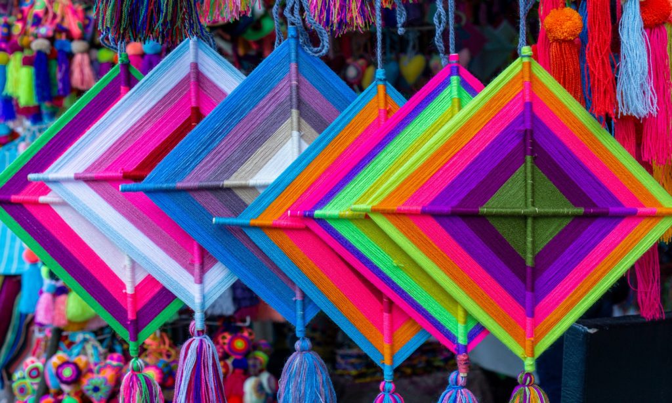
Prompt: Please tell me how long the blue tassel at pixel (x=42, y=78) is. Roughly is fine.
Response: 8 centimeters

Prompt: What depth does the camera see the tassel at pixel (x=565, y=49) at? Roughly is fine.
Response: 98 centimeters

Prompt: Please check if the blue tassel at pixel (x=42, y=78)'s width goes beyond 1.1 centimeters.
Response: yes

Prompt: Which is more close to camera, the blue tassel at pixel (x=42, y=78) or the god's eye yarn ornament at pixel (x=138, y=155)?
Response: the god's eye yarn ornament

